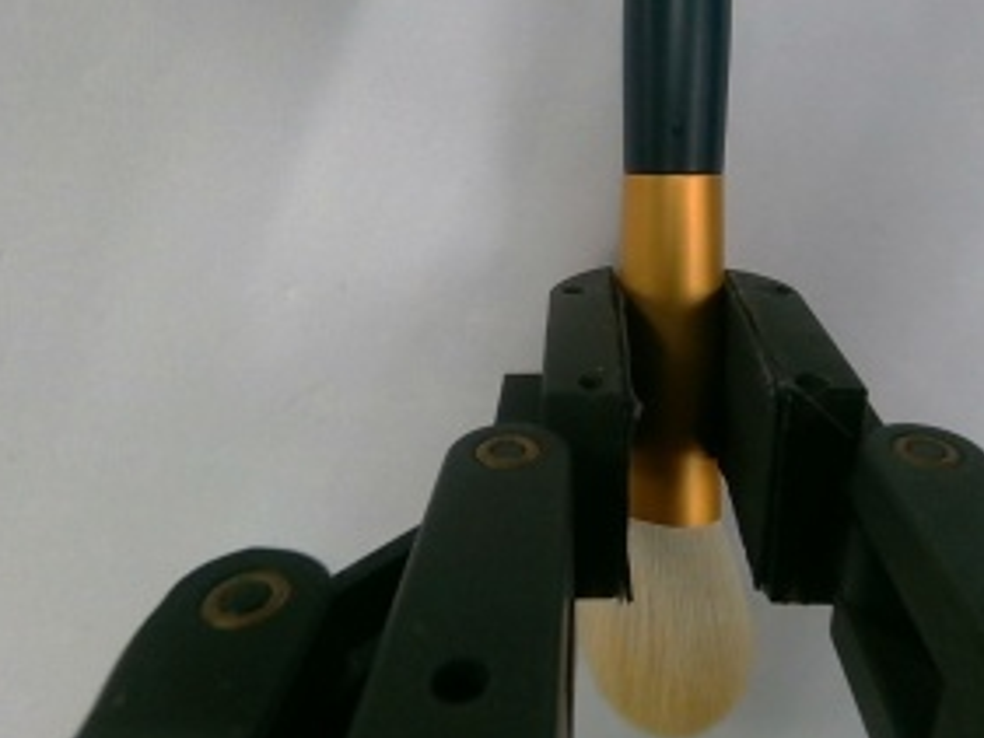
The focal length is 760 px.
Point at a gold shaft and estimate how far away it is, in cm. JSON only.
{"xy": [670, 264], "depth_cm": 8.4}
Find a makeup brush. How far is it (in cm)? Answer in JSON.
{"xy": [667, 641], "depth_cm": 9.1}
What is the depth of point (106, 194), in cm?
11.3
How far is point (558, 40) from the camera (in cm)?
11.1
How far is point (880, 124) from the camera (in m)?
0.117
